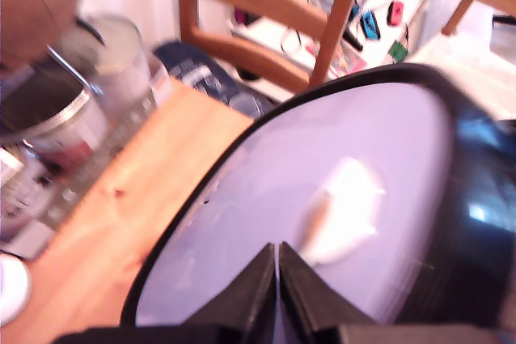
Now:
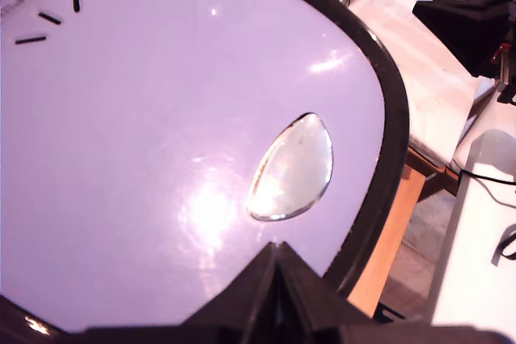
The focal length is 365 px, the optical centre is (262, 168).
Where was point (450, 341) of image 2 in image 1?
on the gripper
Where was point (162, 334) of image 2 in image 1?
on the gripper
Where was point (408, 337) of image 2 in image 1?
on the gripper
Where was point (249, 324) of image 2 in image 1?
on the gripper
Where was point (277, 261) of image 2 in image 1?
on the gripper
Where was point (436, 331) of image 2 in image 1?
on the gripper
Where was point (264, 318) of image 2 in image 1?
on the gripper
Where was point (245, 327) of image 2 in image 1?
on the gripper
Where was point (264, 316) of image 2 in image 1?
on the gripper
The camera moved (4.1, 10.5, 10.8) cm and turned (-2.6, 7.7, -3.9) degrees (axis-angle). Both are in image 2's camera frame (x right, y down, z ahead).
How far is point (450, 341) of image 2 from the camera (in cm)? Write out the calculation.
Match in image 1: it moves with the camera, so can't triangulate
Depth by eye ~ 5.3 cm
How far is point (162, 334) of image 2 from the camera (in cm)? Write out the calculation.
Match in image 1: it moves with the camera, so can't triangulate
Depth by eye ~ 5.7 cm
